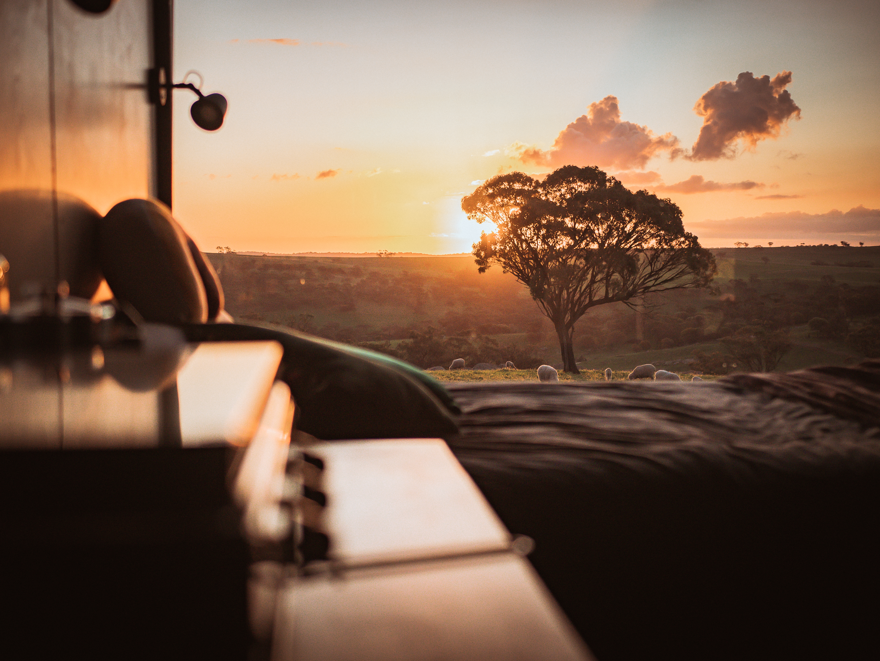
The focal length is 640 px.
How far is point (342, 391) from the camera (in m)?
1.27
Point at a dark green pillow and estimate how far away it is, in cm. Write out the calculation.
Location: (342, 387)
Opposite edges: (186, 324), (456, 432)
Span in the image = √((456 − 186)² + (432 − 324)²) = 291 px
Real span ≈ 58.0 cm
Depth = focal length × real span ÷ span in the image = 640 × 58.0 ÷ 291 = 127.6 cm
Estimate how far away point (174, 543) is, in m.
0.77
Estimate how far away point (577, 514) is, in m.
1.16
